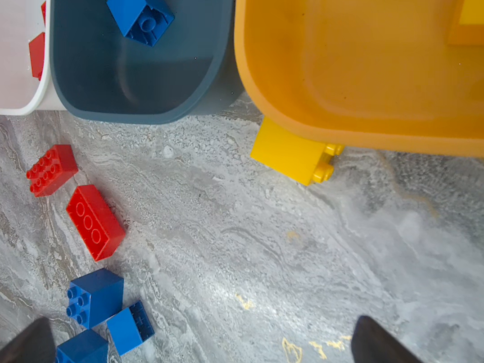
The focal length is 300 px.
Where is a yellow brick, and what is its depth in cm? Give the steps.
Position in the image: (291, 157)
Edge pixels: (255, 140), (333, 168)
Apparent size = √((333 − 255)² + (168 − 140)²) = 83 px
True size ≈ 4.7 cm
Depth = focal length × true size / apparent size = 300 × 4.7 / 83 = 17.0 cm
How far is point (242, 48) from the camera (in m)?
0.147
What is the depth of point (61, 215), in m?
0.357
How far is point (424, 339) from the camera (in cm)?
16.4
